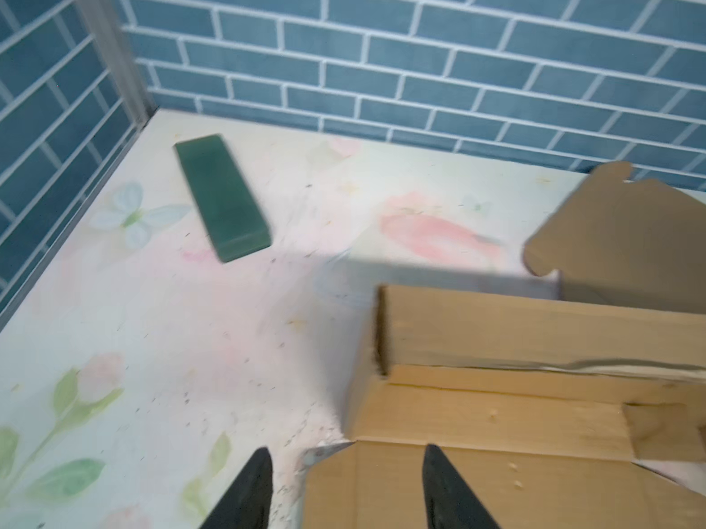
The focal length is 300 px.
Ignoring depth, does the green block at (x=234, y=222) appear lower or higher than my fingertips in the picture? In the picture, the green block at (x=234, y=222) appears higher than the fingertips.
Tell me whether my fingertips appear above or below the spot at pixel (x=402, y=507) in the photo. In the photo, the fingertips are above the spot at pixel (x=402, y=507).
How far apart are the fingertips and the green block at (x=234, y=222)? Close to 0.326 meters.
